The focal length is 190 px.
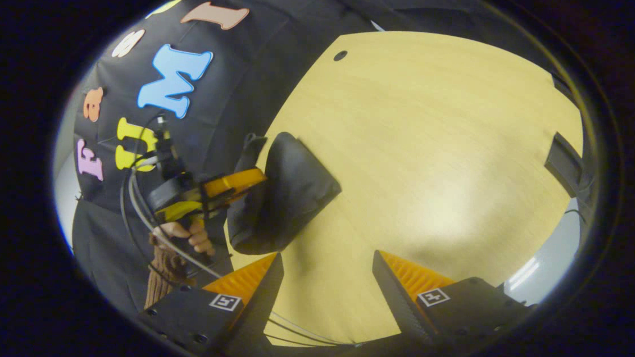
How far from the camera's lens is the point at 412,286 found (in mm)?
79

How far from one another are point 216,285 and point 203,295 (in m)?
0.021

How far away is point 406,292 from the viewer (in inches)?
2.93

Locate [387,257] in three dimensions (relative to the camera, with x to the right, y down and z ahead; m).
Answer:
(0.055, 0.072, 0.124)

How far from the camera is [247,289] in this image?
0.274 feet

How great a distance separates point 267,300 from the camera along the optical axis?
95mm

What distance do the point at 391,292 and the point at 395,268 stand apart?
2.2cm

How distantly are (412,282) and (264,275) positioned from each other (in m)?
0.098

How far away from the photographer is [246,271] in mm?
109

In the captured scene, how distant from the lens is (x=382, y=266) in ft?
0.394

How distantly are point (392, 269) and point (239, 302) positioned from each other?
0.329ft

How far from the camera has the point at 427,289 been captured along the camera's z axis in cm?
7.1

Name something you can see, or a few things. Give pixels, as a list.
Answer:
- table (445, 142)
- jeans (291, 198)
- dark box (566, 162)

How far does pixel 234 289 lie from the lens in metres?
0.082

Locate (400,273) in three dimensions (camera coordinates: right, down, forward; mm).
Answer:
(55, 73, 97)
